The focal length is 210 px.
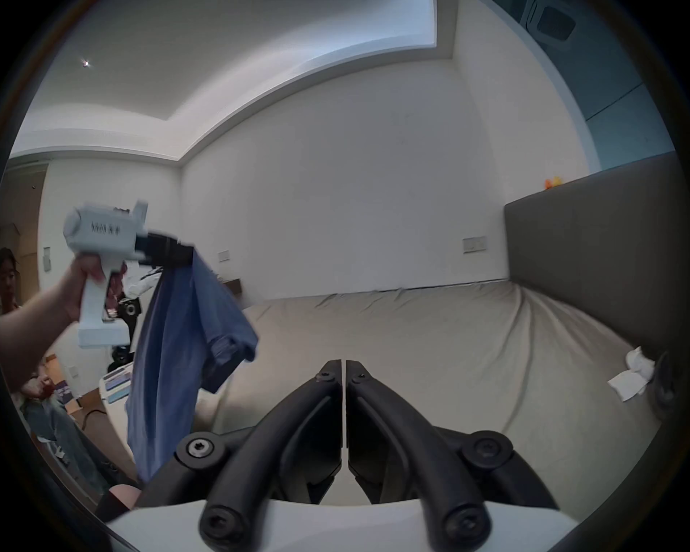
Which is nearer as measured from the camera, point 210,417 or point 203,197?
point 210,417

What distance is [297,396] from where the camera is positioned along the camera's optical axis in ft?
0.237

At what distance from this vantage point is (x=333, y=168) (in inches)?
55.32

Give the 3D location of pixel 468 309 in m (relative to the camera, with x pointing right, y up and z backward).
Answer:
(0.563, -0.154, -0.820)

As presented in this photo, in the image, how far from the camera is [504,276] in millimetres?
1179

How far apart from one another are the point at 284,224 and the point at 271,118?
106.7 cm

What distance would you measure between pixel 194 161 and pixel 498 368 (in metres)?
3.131

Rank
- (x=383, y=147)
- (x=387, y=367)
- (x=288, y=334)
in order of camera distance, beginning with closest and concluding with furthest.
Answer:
(x=387, y=367) → (x=288, y=334) → (x=383, y=147)

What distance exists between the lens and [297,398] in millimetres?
71

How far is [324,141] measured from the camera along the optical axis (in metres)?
1.382

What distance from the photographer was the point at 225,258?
186.2 centimetres

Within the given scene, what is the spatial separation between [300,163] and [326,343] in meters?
1.390

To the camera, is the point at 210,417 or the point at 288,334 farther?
the point at 288,334

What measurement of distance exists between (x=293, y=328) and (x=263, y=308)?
0.600 m

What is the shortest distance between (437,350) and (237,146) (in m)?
2.313

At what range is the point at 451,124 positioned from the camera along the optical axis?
1086mm

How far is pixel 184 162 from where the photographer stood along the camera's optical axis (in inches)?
72.76

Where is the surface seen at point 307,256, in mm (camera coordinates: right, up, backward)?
(-292, 155, -1589)

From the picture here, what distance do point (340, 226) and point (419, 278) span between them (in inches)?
26.45

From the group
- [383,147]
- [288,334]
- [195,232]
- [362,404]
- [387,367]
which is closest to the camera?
[362,404]

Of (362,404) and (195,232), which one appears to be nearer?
(362,404)

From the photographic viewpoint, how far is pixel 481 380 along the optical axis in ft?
1.270

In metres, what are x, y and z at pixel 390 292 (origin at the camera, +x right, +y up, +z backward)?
(0.310, -0.114, -1.372)
